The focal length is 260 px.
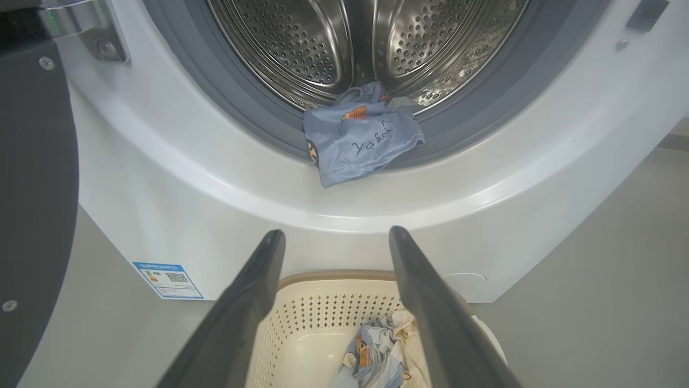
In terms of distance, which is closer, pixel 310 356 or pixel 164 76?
pixel 164 76

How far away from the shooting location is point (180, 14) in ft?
0.616

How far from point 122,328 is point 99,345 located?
0.036 meters

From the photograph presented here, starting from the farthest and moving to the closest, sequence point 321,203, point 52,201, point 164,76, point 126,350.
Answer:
point 126,350
point 321,203
point 164,76
point 52,201

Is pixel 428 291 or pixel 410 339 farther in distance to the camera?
pixel 410 339

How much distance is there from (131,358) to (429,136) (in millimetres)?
523

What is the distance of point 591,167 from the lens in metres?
0.266

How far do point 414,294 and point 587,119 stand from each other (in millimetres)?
282

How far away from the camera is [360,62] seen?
554mm

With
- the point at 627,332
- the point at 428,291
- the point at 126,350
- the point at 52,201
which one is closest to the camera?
the point at 428,291

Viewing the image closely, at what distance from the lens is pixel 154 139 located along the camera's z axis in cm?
24.5

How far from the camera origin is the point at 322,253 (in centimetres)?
35.4

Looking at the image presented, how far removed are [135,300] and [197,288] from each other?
136mm

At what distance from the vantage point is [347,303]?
0.411 metres

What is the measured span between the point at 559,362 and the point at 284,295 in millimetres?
477

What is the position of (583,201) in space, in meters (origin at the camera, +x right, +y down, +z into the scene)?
(0.279, 0.019, 0.301)

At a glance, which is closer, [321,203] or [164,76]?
[164,76]

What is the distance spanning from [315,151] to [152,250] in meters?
0.268

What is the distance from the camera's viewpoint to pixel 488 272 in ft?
1.322

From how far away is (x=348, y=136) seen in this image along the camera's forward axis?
0.255m

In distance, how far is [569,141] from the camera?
25.6 centimetres

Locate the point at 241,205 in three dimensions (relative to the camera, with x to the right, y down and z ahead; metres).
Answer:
(-0.112, 0.022, 0.295)

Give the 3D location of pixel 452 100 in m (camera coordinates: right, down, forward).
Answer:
(0.127, -0.098, 0.306)
